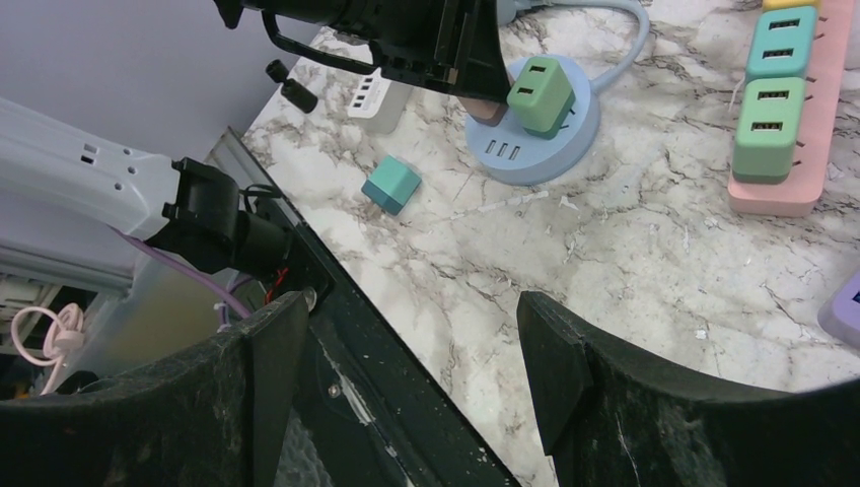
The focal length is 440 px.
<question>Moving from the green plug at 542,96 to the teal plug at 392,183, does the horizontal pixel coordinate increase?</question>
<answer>No.</answer>
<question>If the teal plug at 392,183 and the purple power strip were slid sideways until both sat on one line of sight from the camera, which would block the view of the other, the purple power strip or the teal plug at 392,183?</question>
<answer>The purple power strip.</answer>
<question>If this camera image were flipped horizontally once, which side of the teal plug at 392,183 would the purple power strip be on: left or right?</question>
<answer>Left.</answer>
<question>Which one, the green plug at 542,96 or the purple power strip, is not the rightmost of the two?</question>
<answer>The green plug.</answer>
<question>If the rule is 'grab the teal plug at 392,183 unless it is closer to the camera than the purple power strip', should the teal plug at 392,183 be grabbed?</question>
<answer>Yes.</answer>
